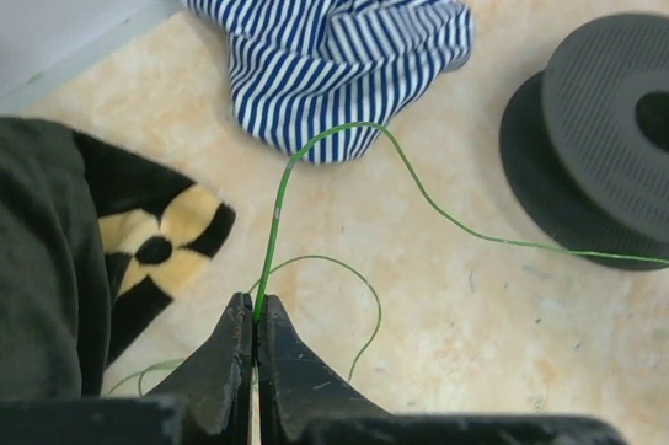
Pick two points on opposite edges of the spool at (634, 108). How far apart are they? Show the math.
True size ~ 19.4 cm
Edge pixels: (634, 14), (634, 255)
Size in the image = 255 - 14 = 241 px
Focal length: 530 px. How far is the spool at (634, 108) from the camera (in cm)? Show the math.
Depth = focal length * true size / size in the image = 530 * 19.4 / 241 = 42.7 cm
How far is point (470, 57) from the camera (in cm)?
48.2
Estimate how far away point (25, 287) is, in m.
0.277
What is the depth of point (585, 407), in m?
0.390
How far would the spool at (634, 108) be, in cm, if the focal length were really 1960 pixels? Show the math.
Depth = focal length * true size / size in the image = 1960 * 19.4 / 241 = 157.8 cm
